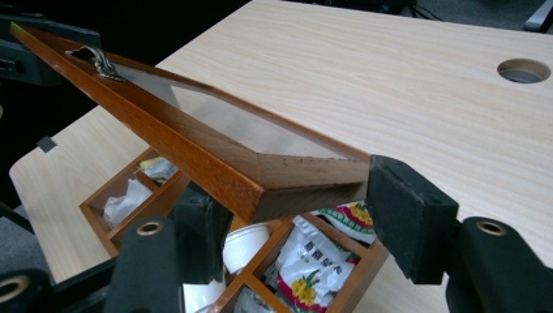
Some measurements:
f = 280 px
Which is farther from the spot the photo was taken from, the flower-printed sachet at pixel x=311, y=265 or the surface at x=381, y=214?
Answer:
Between the surface at x=381, y=214 and the flower-printed sachet at pixel x=311, y=265, the one that lies farther from the camera is the flower-printed sachet at pixel x=311, y=265.
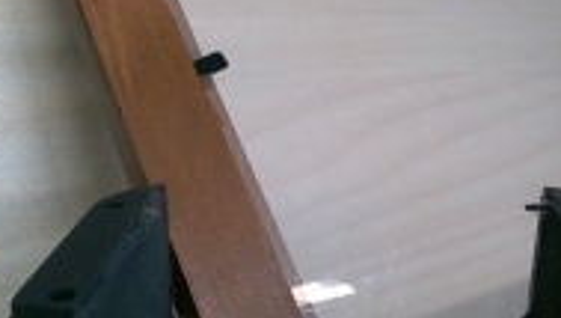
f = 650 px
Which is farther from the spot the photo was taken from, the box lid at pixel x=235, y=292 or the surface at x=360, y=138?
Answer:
Between the surface at x=360, y=138 and the box lid at pixel x=235, y=292, the one that lies farther from the camera is the surface at x=360, y=138.
